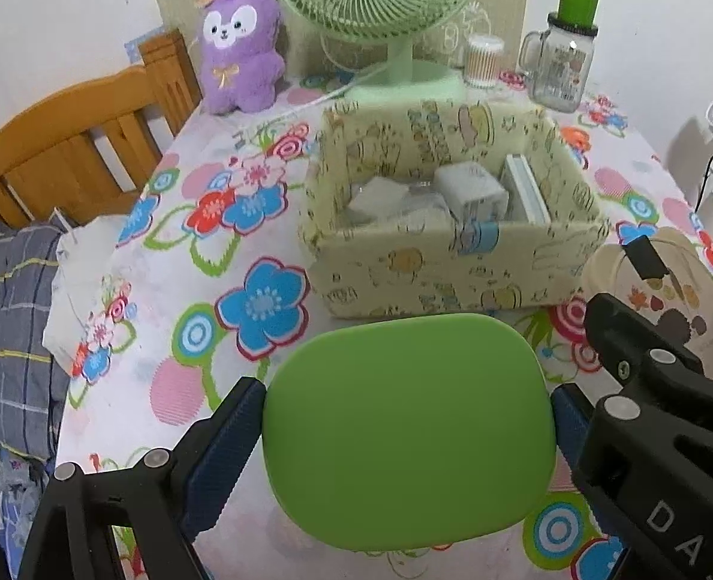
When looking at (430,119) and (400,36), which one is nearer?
(430,119)

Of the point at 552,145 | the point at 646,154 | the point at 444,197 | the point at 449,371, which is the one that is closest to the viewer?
the point at 449,371

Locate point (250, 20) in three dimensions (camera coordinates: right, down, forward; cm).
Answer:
(-16.2, -36.7, 39.6)

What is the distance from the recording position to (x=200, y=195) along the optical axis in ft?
1.307

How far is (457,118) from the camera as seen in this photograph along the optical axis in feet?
0.937

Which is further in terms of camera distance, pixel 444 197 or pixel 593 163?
pixel 593 163

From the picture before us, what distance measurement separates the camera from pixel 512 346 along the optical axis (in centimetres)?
10.5

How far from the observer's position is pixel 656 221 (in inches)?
11.94

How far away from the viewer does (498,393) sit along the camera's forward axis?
10.0cm

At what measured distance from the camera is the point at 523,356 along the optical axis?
103mm

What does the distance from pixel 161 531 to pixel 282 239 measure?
0.997ft

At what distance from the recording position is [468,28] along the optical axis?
1.511ft

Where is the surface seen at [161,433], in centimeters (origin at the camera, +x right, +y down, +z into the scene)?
(-15.9, 11.3, 25.0)

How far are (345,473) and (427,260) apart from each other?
141mm

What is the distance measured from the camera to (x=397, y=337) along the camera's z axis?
11.2cm

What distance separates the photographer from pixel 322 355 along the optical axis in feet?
0.370

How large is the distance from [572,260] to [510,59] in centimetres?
47.8

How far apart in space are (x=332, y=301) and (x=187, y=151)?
1.194ft

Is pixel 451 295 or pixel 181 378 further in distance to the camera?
pixel 181 378

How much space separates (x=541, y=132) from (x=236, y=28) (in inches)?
16.73

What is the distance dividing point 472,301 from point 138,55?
681 millimetres

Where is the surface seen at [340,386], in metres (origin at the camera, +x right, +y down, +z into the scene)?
(-0.005, 0.029, 0.108)

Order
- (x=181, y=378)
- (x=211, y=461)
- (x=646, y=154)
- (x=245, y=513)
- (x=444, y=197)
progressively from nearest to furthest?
1. (x=211, y=461)
2. (x=245, y=513)
3. (x=181, y=378)
4. (x=444, y=197)
5. (x=646, y=154)
